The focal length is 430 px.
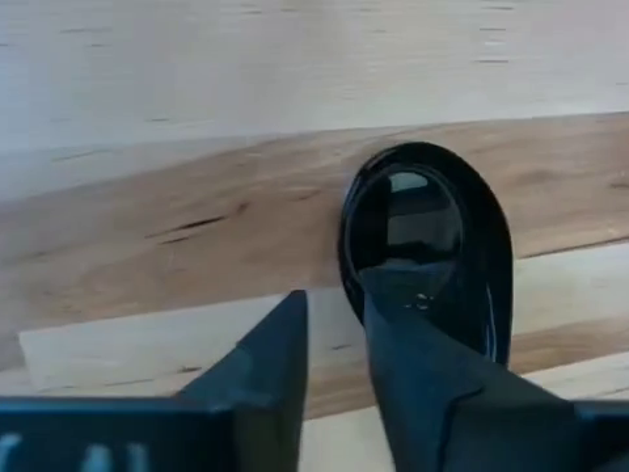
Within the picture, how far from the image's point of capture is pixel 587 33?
12.4 cm

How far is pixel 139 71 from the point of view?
0.096 metres

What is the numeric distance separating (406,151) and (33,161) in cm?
9.2

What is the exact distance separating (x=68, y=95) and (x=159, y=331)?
62 mm

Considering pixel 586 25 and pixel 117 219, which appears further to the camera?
pixel 586 25

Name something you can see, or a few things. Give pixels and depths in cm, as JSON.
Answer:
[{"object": "teardrop plate", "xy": [426, 243], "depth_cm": 12.2}]

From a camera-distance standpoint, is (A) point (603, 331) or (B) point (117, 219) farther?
(A) point (603, 331)

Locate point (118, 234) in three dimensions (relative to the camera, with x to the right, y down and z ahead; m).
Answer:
(-0.049, 0.000, 0.104)

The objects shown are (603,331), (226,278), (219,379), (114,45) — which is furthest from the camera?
(603,331)

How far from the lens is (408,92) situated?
0.114 metres

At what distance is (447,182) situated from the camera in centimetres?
12.0

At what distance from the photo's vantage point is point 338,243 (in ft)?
0.390

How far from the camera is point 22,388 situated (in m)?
0.107

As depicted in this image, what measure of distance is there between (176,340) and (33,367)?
36 mm

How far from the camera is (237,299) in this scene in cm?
11.6

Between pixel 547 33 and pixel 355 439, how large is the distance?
13.6 cm

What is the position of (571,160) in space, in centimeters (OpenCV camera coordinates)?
(8.0, -2.4, 13.4)

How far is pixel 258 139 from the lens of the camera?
0.107 meters
